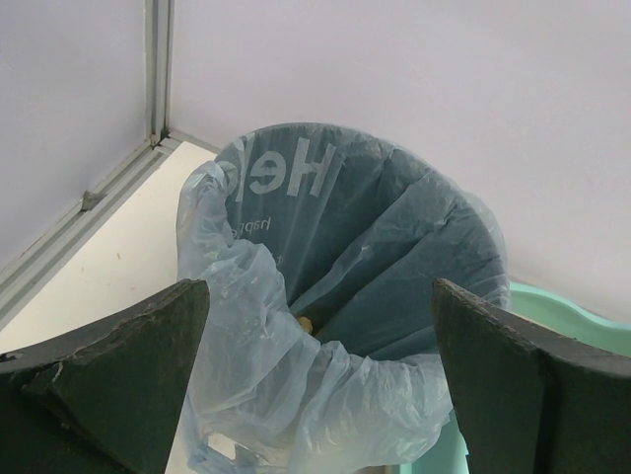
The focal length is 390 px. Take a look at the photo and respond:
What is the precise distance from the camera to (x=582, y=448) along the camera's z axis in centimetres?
6.5

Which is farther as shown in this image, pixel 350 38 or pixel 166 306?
pixel 350 38

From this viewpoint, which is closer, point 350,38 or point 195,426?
point 195,426

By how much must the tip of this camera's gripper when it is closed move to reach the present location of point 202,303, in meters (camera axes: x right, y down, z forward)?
(-0.043, 0.006, -0.002)

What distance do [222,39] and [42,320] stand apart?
46.0 cm

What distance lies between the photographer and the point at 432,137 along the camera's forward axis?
613 mm

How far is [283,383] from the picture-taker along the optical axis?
0.208 m

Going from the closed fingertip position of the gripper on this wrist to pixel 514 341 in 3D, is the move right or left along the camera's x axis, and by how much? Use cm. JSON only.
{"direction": "right", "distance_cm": 4.5}

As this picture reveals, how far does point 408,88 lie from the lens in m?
0.571

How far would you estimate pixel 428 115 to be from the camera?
1.937 ft

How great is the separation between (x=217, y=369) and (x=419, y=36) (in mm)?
505

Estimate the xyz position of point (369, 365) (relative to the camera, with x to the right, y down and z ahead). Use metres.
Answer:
(0.029, 0.068, 0.211)

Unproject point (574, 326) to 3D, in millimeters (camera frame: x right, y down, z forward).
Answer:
(342, 113, 506)

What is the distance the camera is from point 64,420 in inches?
2.70

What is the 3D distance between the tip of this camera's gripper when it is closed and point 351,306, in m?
0.287

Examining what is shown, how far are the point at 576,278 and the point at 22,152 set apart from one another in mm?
901

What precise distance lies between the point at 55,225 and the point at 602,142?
795 millimetres

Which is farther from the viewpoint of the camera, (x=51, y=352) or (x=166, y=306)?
(x=166, y=306)

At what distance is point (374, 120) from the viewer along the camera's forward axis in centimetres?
61.8

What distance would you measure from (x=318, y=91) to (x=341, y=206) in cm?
28.9

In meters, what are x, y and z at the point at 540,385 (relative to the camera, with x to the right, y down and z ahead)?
(0.044, 0.028, 0.075)

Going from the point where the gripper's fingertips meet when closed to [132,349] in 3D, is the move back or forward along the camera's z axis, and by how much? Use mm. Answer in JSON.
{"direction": "back", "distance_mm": 57}

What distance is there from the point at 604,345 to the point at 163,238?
618mm

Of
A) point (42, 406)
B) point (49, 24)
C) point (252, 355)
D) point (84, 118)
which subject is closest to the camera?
point (42, 406)

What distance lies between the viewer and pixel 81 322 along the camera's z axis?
44.2 cm

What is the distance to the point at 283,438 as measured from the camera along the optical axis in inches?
9.06

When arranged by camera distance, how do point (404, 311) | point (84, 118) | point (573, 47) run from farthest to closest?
point (84, 118)
point (573, 47)
point (404, 311)
